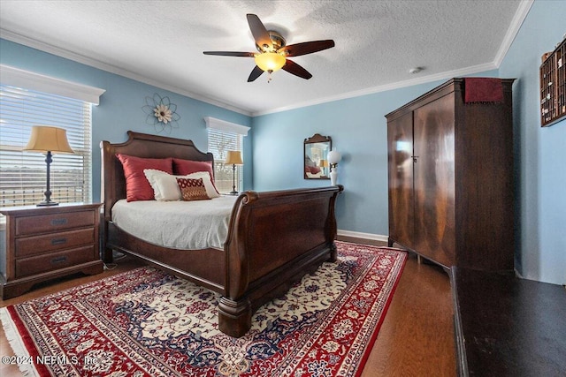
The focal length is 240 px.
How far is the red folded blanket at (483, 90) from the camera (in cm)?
216.4
